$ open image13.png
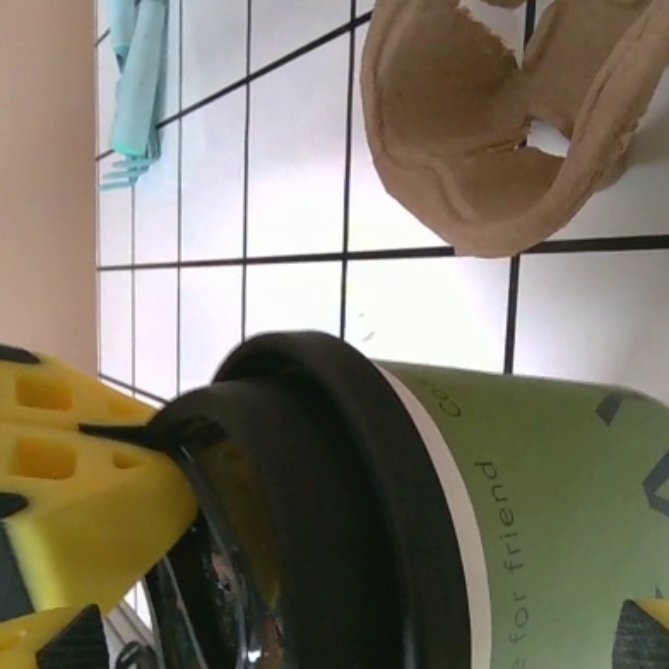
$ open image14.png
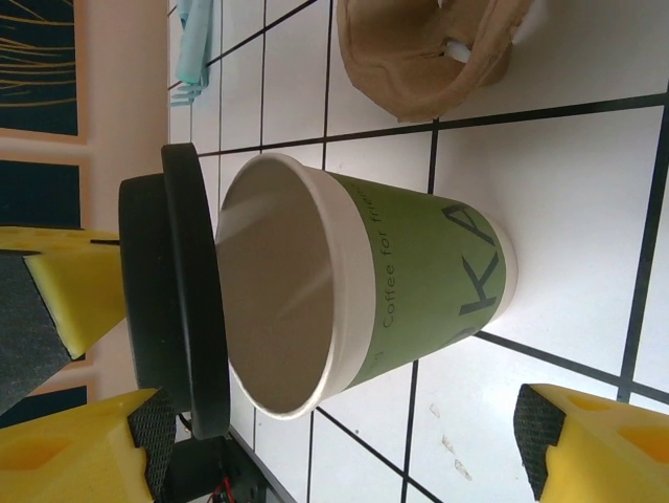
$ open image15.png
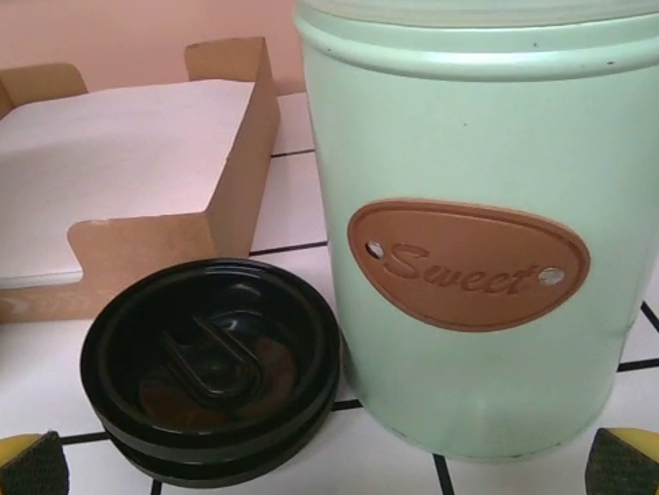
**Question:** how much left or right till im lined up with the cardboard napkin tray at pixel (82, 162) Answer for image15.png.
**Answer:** Looks like 5.6 in left.

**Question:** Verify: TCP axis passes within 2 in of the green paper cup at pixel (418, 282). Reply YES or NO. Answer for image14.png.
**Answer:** YES

